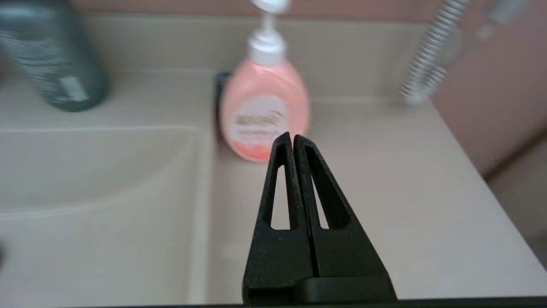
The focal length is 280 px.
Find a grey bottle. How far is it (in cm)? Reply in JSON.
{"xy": [44, 41], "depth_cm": 27.0}
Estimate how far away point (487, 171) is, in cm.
78.9
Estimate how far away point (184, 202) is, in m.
0.341
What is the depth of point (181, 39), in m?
0.363
